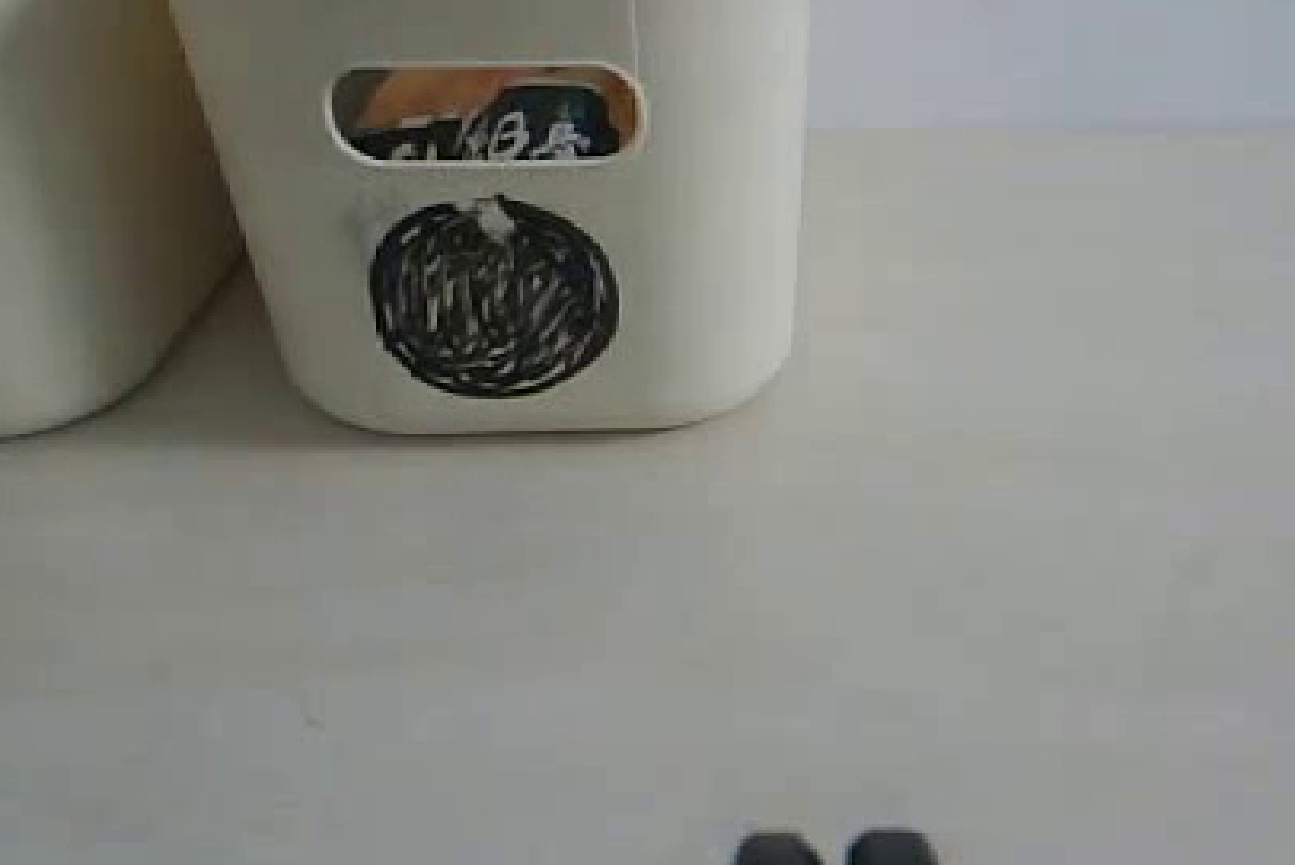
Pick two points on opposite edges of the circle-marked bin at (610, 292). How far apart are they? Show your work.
Physical span ≈ 15.6 cm
Edge pixels: (215, 127), (802, 127)
Span in pixels = 802 - 215 = 587 px
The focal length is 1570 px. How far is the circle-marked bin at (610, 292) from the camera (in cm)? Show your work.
Distance from the camera = focal length × physical span / span in pixels = 1570 × 15.6 / 587 = 41.7 cm
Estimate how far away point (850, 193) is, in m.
0.619
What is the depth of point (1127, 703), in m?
0.384
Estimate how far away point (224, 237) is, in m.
0.536
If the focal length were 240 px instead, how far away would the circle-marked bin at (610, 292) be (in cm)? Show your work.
Distance from the camera = focal length × physical span / span in pixels = 240 × 15.6 / 587 = 6.4 cm
